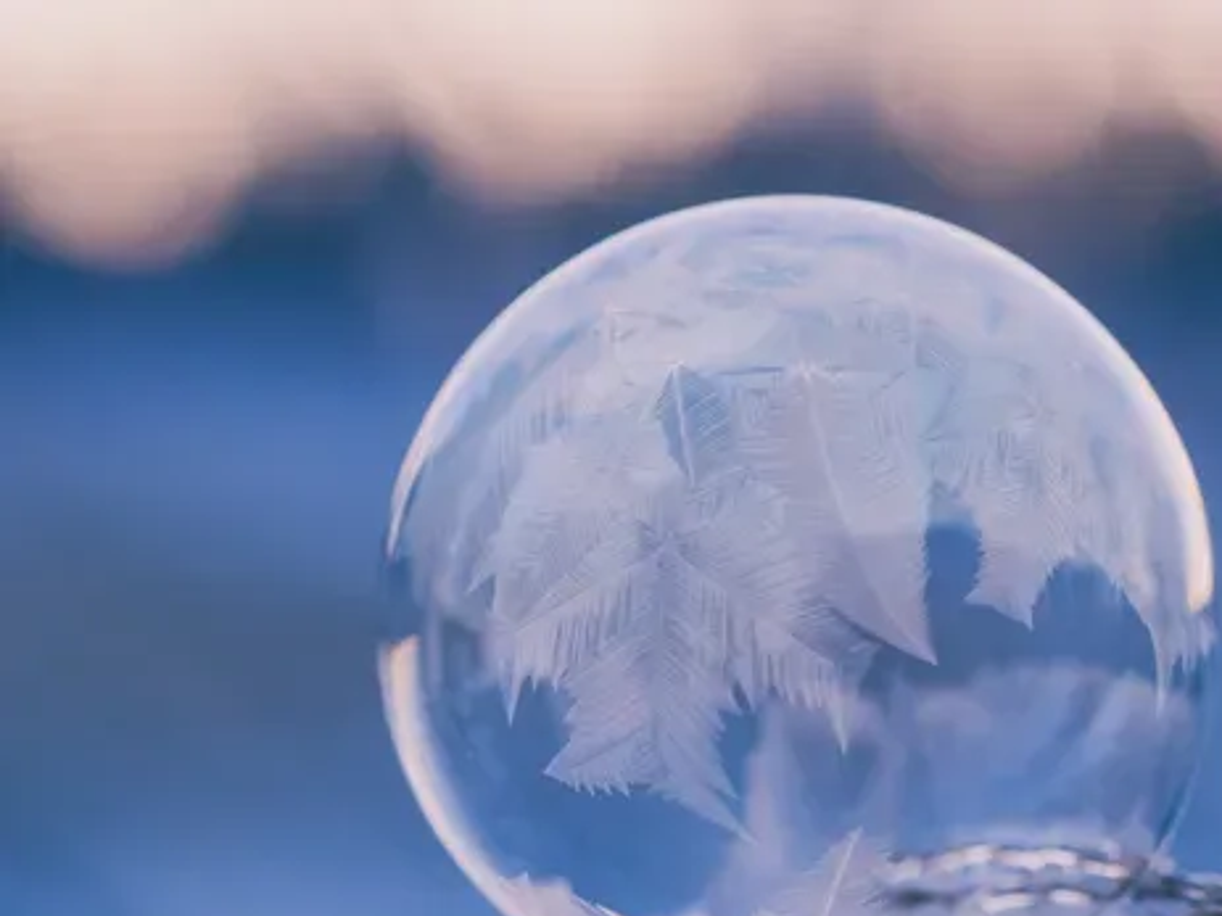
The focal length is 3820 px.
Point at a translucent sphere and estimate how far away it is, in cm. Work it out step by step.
Location: (795, 595)
Endpoints: (391, 698), (1199, 492)
Span in pixels = sqrt((1199 - 391)**2 + (698 - 492)**2) = 834 px
Real span ~ 6.5 cm
Distance from the camera = focal length * real span / span in pixels = 3820 * 6.5 / 834 = 29.8 cm
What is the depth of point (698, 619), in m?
0.291
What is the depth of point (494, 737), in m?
0.303
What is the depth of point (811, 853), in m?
0.294
